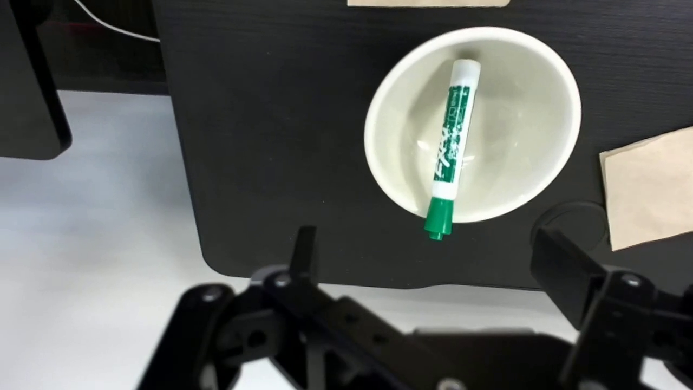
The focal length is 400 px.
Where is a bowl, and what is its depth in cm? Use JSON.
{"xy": [525, 108], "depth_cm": 26.4}
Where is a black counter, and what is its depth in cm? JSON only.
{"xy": [270, 136], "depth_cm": 31.6}
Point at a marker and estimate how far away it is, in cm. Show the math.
Location: (454, 141)
Edges: (435, 240), (468, 60)
Size in pixels = sqrt((468 - 435)**2 + (240 - 60)**2) = 183 px
True size ~ 11.4 cm
Distance = focal length * true size / size in pixels = 400 * 11.4 / 183 = 24.9 cm
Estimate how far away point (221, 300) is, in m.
0.104
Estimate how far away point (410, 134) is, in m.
0.284
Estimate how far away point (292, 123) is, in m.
0.309
